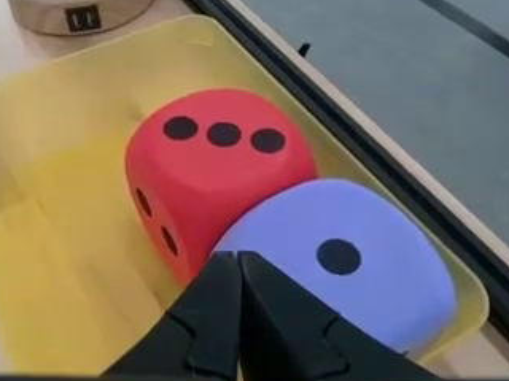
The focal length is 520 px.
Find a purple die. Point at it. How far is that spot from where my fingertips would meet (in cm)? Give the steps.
Where the fingertips would meet: pixel (238, 270), depth ≈ 10.9 cm
Purple die: pixel (345, 261), depth ≈ 20.8 cm
Ahead = object depth - fingertip depth = 20.8 - 10.9 = 9.9 cm
Right of the fingertips ≈ 5.3 cm
Down from the fingertips ≈ 1.3 cm
Distance = √(ahead² + right² + down²) = √(9.9² + 5.3² + 1.3²) = 11.3 cm
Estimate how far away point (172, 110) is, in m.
0.267
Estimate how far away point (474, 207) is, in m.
1.338
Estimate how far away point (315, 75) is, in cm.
39.6
